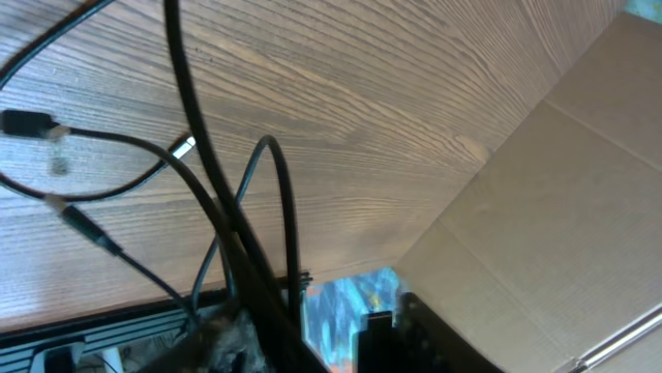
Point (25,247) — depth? 11.7 inches
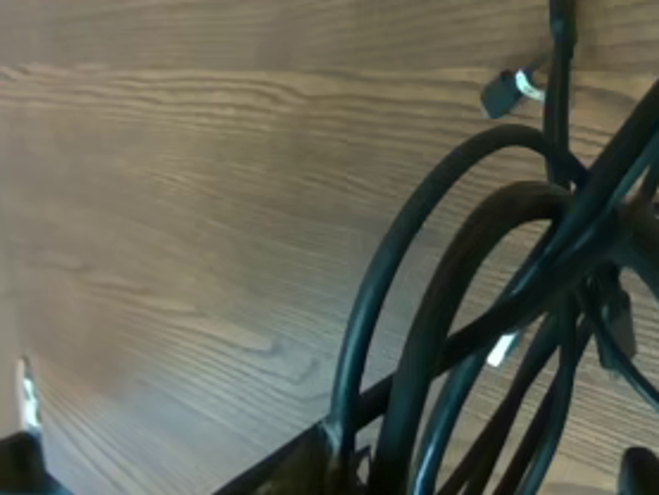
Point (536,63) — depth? 11.4 inches
